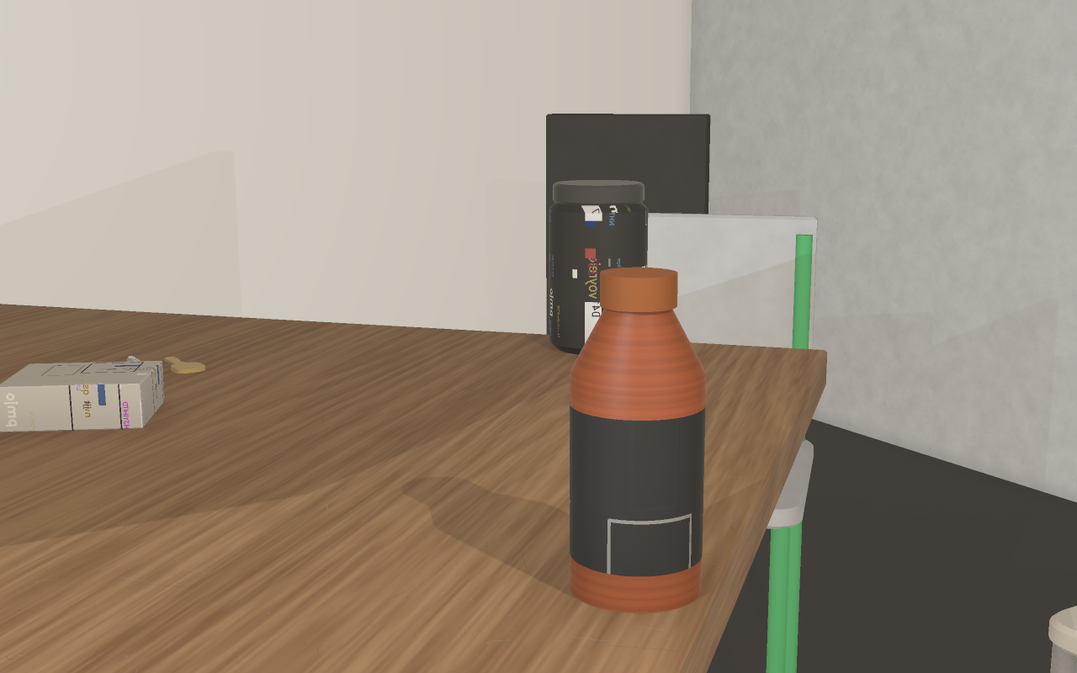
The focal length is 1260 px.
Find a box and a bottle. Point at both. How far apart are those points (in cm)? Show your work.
Box: at (82, 396), depth ≈ 74.7 cm
Bottle: at (637, 451), depth ≈ 47.1 cm
Offset in the image plane ≈ 30.9 cm
Depth offset = 74.7 - 47.1 = 27.6 cm
Distance = √(offset in the image plane² + depth offset²) = √(30.9² + 27.6²) = 41.4 cm
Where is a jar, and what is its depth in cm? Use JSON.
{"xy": [588, 247], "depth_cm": 94.1}
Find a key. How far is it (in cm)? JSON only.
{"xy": [183, 366], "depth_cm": 91.4}
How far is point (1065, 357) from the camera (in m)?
3.28
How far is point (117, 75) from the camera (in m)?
3.54
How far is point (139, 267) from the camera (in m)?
3.66
